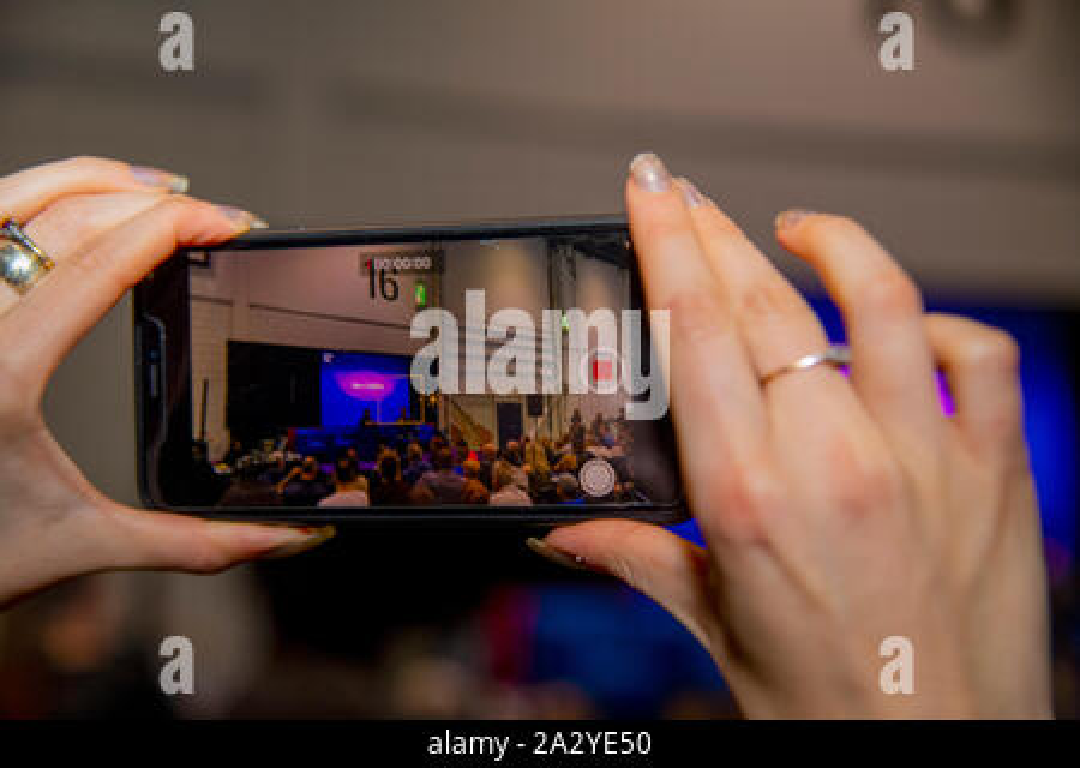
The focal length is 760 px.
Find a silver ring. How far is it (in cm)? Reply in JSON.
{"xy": [814, 361], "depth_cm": 15.4}
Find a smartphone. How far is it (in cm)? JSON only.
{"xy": [404, 375], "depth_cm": 20.6}
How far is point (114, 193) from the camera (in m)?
0.218
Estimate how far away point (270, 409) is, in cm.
21.2
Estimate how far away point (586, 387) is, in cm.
20.2
